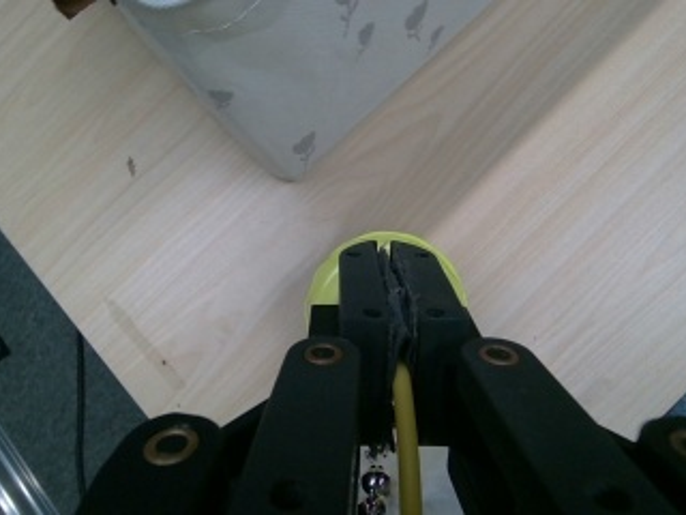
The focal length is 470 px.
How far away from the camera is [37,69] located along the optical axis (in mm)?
386

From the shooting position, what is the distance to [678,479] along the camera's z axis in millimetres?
53

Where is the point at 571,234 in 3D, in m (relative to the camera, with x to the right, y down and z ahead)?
(0.154, -0.015, 0.313)

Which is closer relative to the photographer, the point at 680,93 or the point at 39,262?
the point at 680,93

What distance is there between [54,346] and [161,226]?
2.861ft

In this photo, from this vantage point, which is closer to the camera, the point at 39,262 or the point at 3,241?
the point at 39,262

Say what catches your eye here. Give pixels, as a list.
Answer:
- yellow toy (326, 282)

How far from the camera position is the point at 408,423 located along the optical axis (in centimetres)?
7.9

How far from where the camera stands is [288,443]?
56mm

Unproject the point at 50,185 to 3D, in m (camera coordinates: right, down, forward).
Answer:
(-0.234, -0.057, 0.369)

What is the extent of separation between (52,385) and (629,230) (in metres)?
1.132

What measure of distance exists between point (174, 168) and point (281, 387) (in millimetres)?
326

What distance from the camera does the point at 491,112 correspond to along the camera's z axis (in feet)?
1.081

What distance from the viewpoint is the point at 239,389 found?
0.327m

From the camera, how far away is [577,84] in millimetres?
324

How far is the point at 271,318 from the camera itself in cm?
33.1

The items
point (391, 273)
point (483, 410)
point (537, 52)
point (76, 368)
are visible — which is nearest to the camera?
point (483, 410)

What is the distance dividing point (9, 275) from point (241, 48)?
3.760ft
